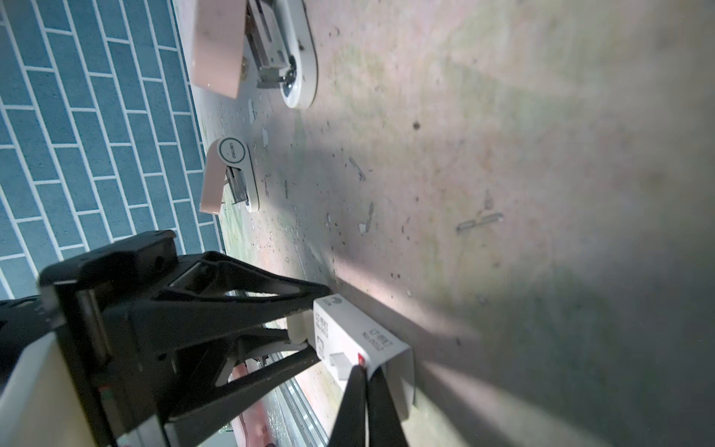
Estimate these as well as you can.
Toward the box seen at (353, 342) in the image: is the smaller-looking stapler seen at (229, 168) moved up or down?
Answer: down
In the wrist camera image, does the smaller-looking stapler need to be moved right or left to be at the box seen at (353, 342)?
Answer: right
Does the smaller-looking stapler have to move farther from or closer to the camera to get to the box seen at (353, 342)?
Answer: closer
